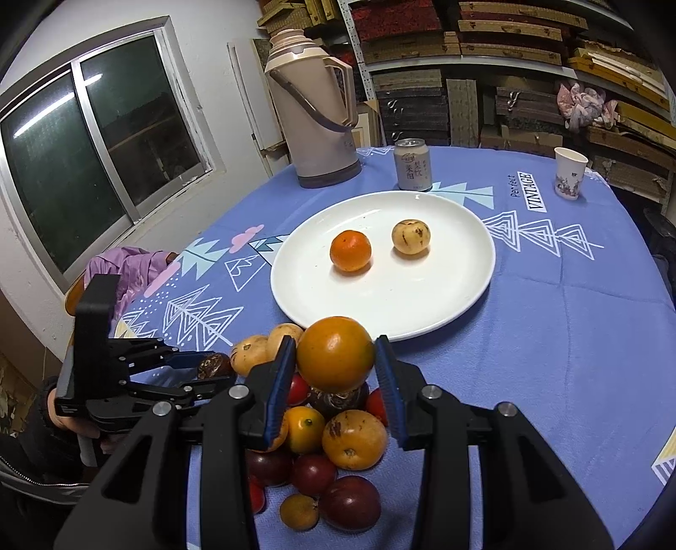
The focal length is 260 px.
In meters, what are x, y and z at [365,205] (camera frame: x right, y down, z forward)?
(0.042, -0.104, 0.382)

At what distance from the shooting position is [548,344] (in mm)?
174

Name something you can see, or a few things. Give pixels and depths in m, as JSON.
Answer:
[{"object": "can", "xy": [413, 165], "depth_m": 0.403}, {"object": "yellow fruit", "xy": [410, 236], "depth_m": 0.275}, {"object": "white plate", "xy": [338, 305], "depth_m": 0.273}, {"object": "thermos", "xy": [315, 106], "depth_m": 0.446}, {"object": "mandarin", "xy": [350, 250], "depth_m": 0.282}, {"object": "orange fruit", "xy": [335, 354], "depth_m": 0.108}]

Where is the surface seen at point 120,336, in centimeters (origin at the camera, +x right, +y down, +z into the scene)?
(-37.7, 10.6, 32.5)

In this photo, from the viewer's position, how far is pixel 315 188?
0.572 metres

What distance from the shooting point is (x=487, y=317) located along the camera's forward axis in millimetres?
219

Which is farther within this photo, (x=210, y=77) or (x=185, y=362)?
(x=210, y=77)

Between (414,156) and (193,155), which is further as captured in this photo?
(193,155)

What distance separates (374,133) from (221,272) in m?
1.277

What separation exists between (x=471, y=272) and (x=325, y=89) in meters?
0.455

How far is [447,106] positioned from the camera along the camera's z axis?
107.2 cm

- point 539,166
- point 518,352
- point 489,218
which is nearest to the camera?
point 518,352

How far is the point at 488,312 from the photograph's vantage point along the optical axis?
223mm

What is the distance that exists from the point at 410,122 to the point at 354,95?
0.982 meters

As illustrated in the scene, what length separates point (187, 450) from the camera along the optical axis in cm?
5.9

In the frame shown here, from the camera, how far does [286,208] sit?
52.2 centimetres

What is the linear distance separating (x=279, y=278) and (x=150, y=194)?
132.8 cm

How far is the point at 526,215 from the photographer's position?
1.045 ft
